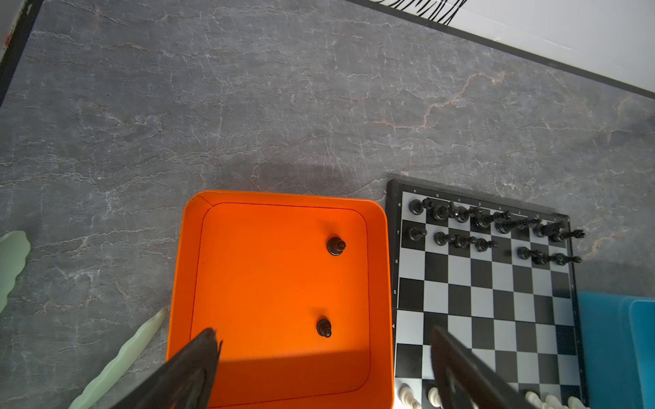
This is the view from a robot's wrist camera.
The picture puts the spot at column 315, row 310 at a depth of 9.8 in.
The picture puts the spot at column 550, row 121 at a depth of 15.1 in.
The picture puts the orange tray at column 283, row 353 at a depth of 9.2 in.
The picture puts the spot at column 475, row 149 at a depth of 13.3 in.
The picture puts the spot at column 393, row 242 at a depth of 10.6 in.
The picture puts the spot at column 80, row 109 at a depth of 9.4 in.
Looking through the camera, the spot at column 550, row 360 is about 11.2 in away.
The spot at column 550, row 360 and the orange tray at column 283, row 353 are 12.9 in apart.
